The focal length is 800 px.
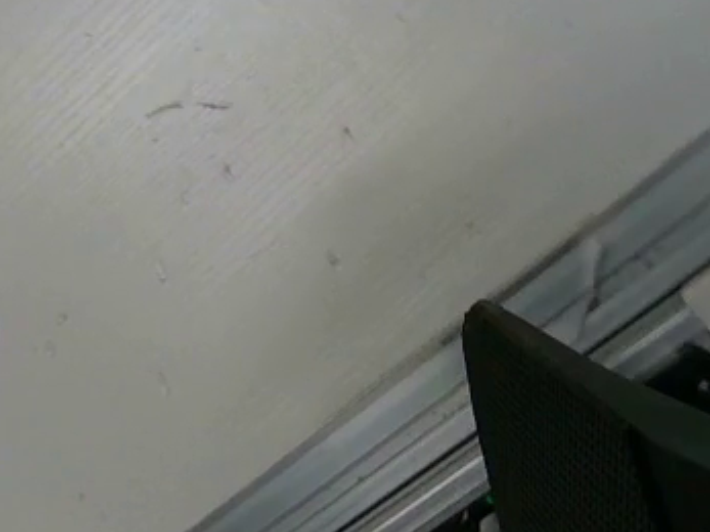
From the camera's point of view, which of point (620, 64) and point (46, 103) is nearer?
point (620, 64)

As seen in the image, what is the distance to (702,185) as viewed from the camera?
11.60 inches

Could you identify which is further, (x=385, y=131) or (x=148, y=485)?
(x=148, y=485)

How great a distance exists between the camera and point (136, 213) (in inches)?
12.64

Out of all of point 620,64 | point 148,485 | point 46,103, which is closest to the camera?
point 620,64

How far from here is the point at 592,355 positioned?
31.1 cm

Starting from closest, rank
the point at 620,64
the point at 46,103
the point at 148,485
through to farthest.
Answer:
1. the point at 620,64
2. the point at 46,103
3. the point at 148,485

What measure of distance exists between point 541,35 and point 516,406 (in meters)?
0.199

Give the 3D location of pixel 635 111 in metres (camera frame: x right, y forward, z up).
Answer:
(0.098, 0.292, 0.055)

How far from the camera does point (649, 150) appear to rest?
0.964 ft

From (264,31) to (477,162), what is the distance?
0.094m

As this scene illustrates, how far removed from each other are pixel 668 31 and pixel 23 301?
273 mm

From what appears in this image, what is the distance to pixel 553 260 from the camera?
1.003 ft

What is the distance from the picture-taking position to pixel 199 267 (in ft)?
1.052

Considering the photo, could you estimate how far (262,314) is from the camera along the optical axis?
321 millimetres

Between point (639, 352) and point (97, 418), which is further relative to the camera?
point (97, 418)

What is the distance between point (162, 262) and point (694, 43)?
212 millimetres

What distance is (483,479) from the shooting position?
1.066 feet

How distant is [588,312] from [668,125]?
0.072 m

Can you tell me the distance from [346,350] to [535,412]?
0.205 meters

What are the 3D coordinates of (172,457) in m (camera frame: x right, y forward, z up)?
(-0.077, 0.337, -0.081)

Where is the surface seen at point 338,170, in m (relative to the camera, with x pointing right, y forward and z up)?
(-0.007, 0.307, 0.037)

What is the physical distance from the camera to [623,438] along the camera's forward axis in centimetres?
9.1
